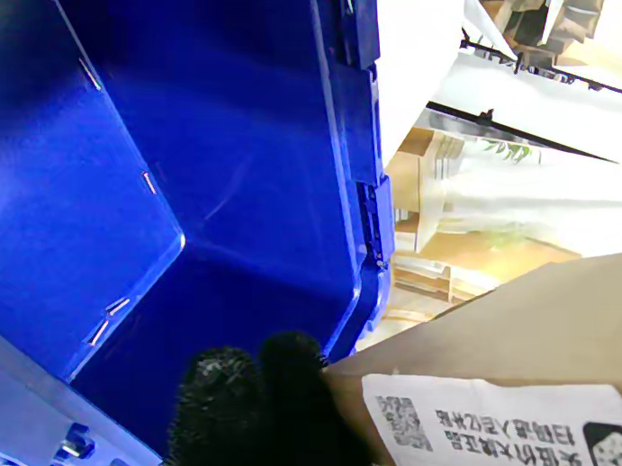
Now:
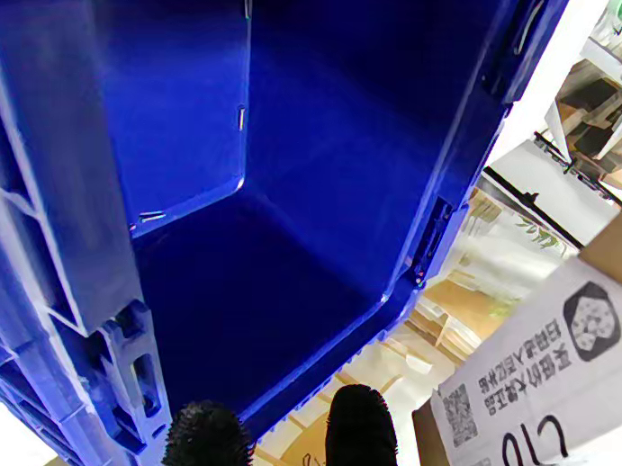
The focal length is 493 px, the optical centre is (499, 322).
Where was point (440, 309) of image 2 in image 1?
[440, 263]
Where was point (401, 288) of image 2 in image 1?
[368, 276]
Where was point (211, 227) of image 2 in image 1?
[174, 291]
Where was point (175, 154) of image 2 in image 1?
[105, 242]
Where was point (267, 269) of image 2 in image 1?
[241, 309]
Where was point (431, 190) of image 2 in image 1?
[344, 178]
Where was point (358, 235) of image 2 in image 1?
[305, 244]
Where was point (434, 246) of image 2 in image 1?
[376, 226]
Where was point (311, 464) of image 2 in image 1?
hidden
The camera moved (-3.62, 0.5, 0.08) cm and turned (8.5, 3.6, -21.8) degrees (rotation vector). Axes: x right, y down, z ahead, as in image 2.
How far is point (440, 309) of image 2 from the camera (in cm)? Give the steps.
In image 1: (440, 263)
Lens distortion: small
Corrected for the turn = (440, 263) rotated by (-8.5, -3.6, 21.8) degrees = (422, 311)
Shift in x = 422 - 440 = -18 px
Pixels from centre = 422 - 499 = -77 px
Depth = (focal length * move right - pixels from centre * move ahead) / shift = (493 * (-3.62) - (-77) * 0.08) / (-18) = (-1784.66 - (-6.16)) / (-18) = -1778.5 / (-18) = 98.8 cm
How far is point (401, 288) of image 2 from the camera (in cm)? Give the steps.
In image 1: (368, 276)
Lens distortion: small
Corrected for the turn = (368, 276) rotated by (-8.5, -3.6, 21.8) degrees = (350, 296)
Shift in x = 350 - 401 = -51 px
Pixels from centre = 350 - 499 = -149 px
Depth = (focal length * move right - pixels from centre * move ahead) / shift = (493 * (-3.62) - (-149) * 0.08) / (-51) = (-1784.66 - (-11.92)) / (-51) = -1772.74 / (-51) = 34.8 cm
